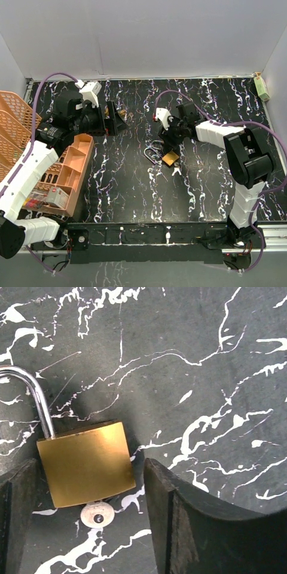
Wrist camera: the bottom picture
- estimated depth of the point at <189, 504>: 0.082m
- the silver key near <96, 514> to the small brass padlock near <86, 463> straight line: 0.035m
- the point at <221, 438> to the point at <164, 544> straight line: 0.090m
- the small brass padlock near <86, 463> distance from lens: 0.135m
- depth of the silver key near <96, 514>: 0.149m
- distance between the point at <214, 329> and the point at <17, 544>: 0.156m
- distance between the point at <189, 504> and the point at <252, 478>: 0.119m
